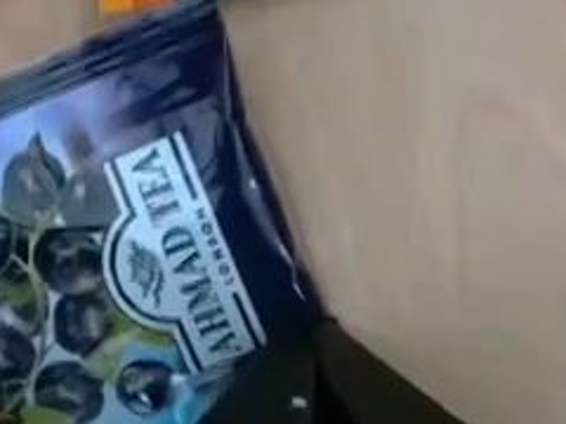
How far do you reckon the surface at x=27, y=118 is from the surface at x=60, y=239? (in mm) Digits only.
16
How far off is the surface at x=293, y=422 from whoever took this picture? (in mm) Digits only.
74
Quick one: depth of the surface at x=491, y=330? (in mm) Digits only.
96
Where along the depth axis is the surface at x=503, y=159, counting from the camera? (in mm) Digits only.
98
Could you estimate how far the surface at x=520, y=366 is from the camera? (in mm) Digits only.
95
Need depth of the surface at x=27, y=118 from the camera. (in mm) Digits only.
98
